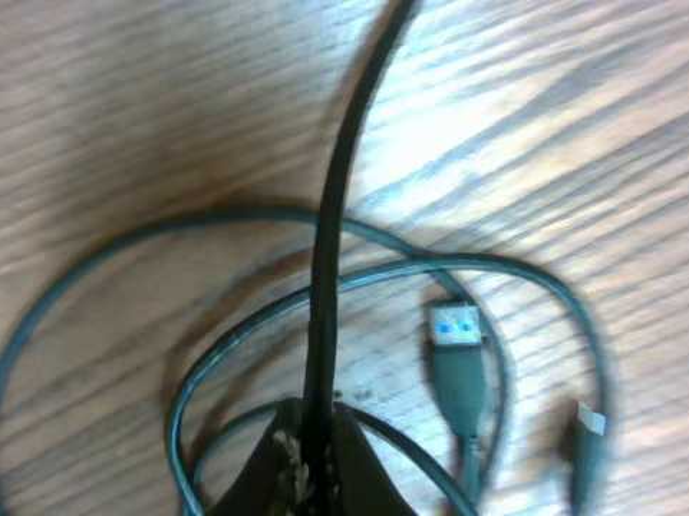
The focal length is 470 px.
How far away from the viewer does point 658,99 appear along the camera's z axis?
0.128 m

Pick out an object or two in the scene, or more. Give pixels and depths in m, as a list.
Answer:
- USB plug [457,340]: 0.136 m

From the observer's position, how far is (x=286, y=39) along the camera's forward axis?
11.5cm

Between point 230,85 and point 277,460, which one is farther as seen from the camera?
point 230,85

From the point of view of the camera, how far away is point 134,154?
4.69 inches

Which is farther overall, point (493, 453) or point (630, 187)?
point (493, 453)

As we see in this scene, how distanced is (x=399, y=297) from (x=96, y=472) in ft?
0.365

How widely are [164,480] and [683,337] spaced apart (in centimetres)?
17.1

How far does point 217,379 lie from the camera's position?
0.456 feet

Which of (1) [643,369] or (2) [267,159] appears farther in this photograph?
(1) [643,369]

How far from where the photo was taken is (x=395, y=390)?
0.145 metres

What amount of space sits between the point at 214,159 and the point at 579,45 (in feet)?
0.325

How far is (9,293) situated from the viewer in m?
0.126

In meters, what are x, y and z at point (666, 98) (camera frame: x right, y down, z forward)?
(0.086, -0.043, 0.128)

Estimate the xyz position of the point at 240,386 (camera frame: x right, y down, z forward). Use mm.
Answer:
(-32, 39, 140)

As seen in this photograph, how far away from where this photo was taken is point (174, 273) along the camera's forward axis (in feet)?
0.423

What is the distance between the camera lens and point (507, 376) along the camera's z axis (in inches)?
5.81

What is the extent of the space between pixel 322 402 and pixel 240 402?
0.060m
